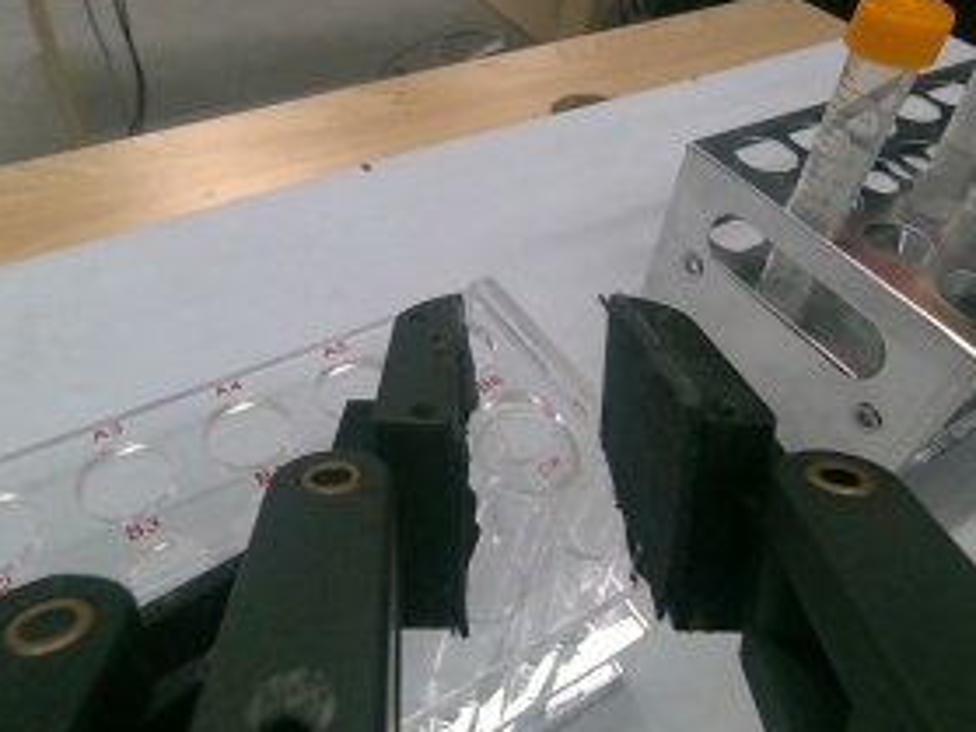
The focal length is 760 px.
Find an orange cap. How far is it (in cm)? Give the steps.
Location: (897, 29)
Endpoints: (856, 13), (942, 42)
Apparent span = √((942 − 856)² + (42 − 13)²) = 91 px
Physical span ≈ 2.0 cm
Distance = focal length × physical span ÷ apparent span = 760 × 2.0 ÷ 91 = 16.7 cm
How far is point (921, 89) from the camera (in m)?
0.26
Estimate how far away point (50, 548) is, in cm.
13.0
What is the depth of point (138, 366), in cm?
25.1
